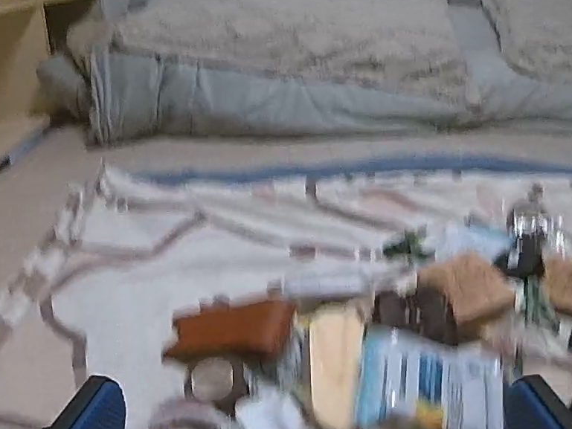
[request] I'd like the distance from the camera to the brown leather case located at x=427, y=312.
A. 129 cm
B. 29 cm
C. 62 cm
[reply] B.
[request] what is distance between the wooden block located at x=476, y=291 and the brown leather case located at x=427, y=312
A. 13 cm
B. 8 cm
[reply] B.
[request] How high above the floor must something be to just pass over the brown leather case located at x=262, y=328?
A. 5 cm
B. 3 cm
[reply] B.
